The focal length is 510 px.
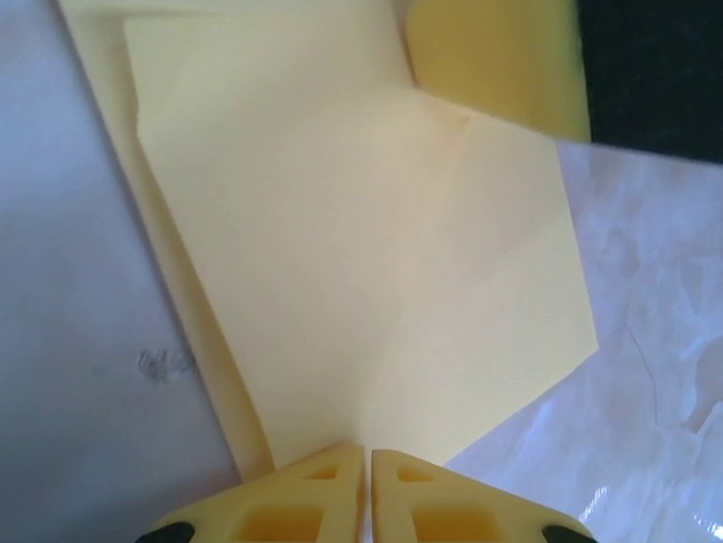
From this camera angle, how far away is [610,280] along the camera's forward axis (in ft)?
0.449

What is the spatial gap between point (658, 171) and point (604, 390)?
6.6 centimetres

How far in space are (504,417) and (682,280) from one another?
3.36 inches

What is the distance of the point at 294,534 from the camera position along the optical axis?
7.1 cm

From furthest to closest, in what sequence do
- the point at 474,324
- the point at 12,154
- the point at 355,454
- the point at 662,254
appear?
the point at 662,254 → the point at 474,324 → the point at 355,454 → the point at 12,154

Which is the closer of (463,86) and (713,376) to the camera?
(463,86)

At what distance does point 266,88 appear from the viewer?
3.25 inches

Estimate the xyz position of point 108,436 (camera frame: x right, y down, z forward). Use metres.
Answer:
(-0.036, 0.023, 0.071)

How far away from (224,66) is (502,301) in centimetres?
7.4

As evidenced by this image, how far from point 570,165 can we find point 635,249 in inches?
1.45

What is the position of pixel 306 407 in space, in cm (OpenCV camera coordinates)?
(-1.0, 2.4, 8.8)

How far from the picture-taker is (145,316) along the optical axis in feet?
0.241

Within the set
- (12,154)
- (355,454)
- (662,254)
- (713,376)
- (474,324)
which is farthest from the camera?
(713,376)

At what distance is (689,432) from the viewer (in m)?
0.166

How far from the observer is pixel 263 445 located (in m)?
0.084

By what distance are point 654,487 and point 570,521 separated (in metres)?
0.116

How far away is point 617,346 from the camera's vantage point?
140mm

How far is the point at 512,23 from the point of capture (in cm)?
6.6

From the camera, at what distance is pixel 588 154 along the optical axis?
0.129 meters

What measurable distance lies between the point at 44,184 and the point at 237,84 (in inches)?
1.23

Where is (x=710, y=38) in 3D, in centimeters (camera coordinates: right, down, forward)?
(3.6, -2.4, 5.2)

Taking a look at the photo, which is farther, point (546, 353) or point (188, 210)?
point (546, 353)
